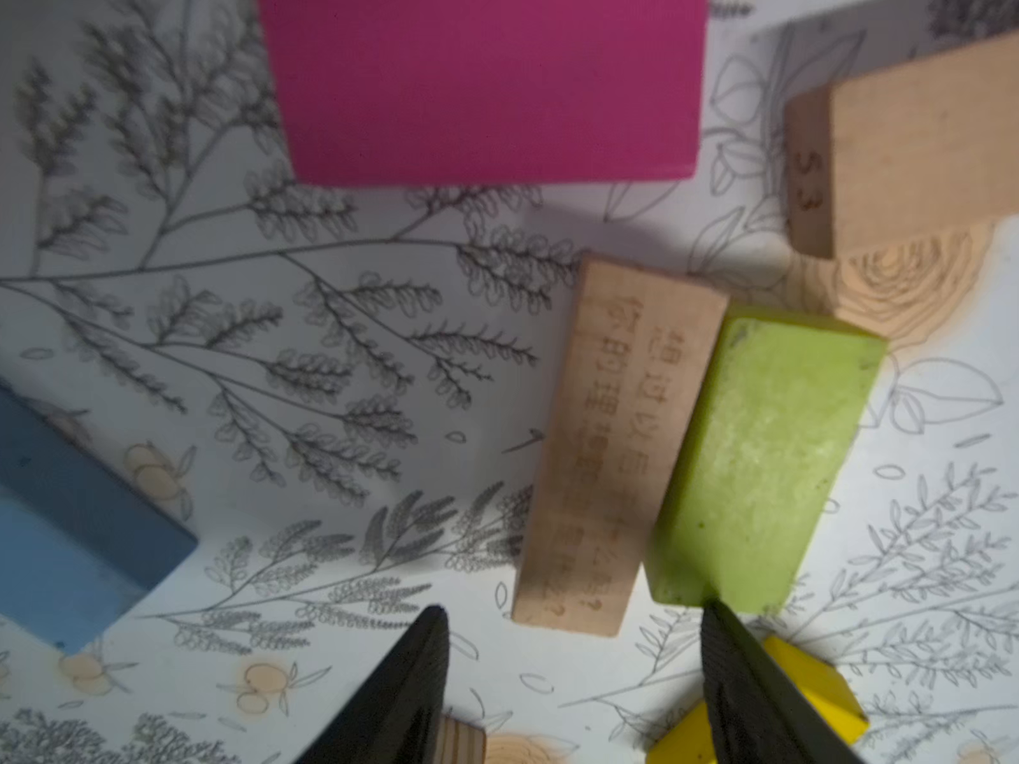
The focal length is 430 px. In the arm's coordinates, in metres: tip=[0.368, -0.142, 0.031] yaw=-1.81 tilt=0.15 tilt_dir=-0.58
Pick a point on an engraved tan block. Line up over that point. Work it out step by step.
Engraved tan block: pixel (613, 449)
Spot straight below the gripper: (569, 622)
Error right in the picture ≈ 0.008 m
Error up in the picture ≈ 0.041 m
Picture right, in the arm's axes = (cos(yaw), sin(yaw)) = (cos(-1.81), sin(-1.81)) = (-0.237, -0.972)
Picture up, in the arm's axes = (-sin(yaw), cos(yaw)) = (0.972, -0.237)
Move = error right × picture right + error up × picture up = 0.008 × (-0.237, -0.972) + 0.041 × (0.972, -0.237) = (0.038, -0.017) m
Target = tip + move = (0.368, -0.142) + (0.038, -0.017) = (0.406, -0.159) m
Length of the move = √(0.038² + (-0.017)²) = 0.042 m
Lined up to begin with (within 0.02 m)? 0.042 ≥ 0.02, so no
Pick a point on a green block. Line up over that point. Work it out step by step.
Green block: pixel (764, 457)
Spot straight below the gripper: (569, 622)
Error right in the picture ≈ 0.037 m
Error up in the picture ≈ 0.040 m
Picture right, in the arm's axes = (cos(yaw), sin(yaw)) = (cos(-1.81), sin(-1.81)) = (-0.237, -0.972)
Picture up, in the arm's axes = (-sin(yaw), cos(yaw)) = (0.972, -0.237)
Move = error right × picture right + error up × picture up = 0.037 × (-0.237, -0.972) + 0.040 × (0.972, -0.237) = (0.030, -0.045) m
Target = tip + move = (0.368, -0.142) + (0.030, -0.045) = (0.398, -0.187) m
Length of the move = √(0.030² + (-0.045)²) = 0.054 m
Lined up to begin with (within 0.02 m)? 0.054 ≥ 0.02, so no
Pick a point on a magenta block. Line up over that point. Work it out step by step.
Magenta block: pixel (495, 85)
Spot straight below the gripper: (569, 622)
Error right in the picture ≈ -0.010 m
Error up in the picture ≈ 0.096 m
Picture right, in the arm's axes = (cos(yaw), sin(yaw)) = (cos(-1.81), sin(-1.81)) = (-0.237, -0.972)
Picture up, in the arm's axes = (-sin(yaw), cos(yaw)) = (0.972, -0.237)
Move = error right × picture right + error up × picture up = -0.010 × (-0.237, -0.972) + 0.096 × (0.972, -0.237) = (0.096, -0.013) m
Target = tip + move = (0.368, -0.142) + (0.096, -0.013) = (0.464, -0.155) m
Length of the move = √(0.096² + (-0.013)²) = 0.097 m
Lined up to begin with (within 0.02 m)? 0.097 ≥ 0.02, so no
